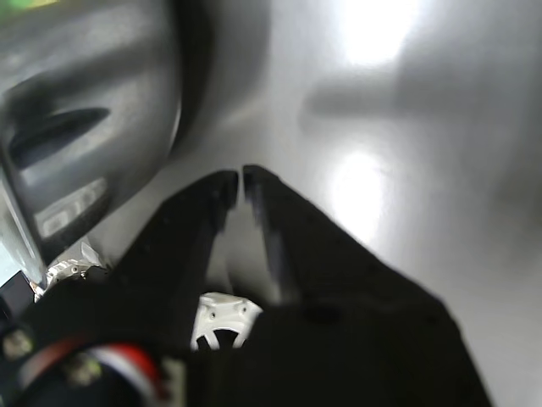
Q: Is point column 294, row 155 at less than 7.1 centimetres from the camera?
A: No.
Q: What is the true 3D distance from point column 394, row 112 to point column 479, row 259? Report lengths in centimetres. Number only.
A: 7.3
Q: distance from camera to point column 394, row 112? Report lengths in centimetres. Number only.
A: 12.2
